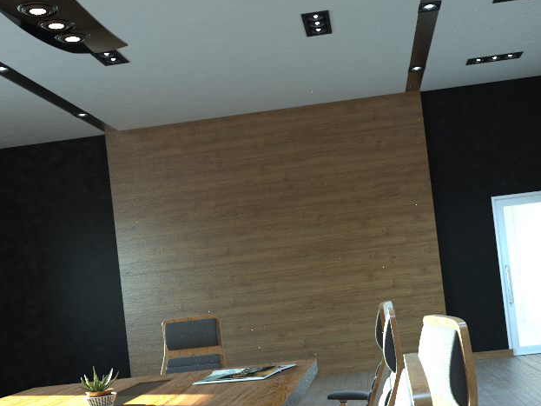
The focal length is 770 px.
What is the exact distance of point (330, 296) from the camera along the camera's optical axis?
10.4 metres

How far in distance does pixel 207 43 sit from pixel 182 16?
774 millimetres

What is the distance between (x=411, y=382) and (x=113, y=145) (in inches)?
415

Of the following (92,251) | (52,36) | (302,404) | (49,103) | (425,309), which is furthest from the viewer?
(92,251)

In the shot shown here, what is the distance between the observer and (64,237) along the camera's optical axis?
437 inches

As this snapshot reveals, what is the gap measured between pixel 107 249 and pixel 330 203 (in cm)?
324

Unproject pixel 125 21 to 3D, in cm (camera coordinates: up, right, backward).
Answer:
(157, -126, -693)

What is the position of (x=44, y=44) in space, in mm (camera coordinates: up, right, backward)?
(1441, -2070, -7304)

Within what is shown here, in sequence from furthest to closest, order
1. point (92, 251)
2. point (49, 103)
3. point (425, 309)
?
point (92, 251), point (425, 309), point (49, 103)

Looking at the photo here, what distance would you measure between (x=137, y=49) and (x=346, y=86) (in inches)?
125

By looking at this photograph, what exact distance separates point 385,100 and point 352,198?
55.5 inches

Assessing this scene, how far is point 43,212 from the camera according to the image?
1118 cm

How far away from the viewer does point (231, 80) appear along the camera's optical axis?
29.9 feet

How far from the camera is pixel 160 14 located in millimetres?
6850

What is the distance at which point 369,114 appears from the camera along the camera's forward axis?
10596 millimetres

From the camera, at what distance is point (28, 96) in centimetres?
892

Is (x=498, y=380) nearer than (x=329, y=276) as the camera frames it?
Yes

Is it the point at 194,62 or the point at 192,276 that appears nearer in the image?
the point at 194,62

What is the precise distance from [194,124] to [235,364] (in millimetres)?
3384

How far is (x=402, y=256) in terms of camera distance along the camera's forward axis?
33.9 ft

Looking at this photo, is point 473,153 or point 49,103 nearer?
point 49,103

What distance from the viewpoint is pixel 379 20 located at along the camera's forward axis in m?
7.59

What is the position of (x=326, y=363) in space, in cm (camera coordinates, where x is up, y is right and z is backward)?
(-219, 77, -1034)
